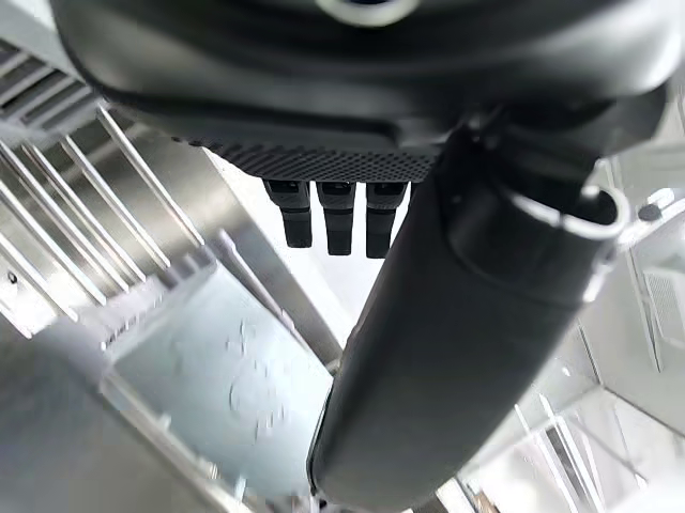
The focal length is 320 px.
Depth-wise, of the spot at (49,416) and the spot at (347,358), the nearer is the spot at (347,358).
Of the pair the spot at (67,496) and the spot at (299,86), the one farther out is the spot at (67,496).
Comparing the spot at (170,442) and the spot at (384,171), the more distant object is the spot at (170,442).
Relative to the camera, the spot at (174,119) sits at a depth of 4.8 cm.
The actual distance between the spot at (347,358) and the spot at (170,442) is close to 11.6 cm.
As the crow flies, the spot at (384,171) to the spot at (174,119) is 4.8 cm.
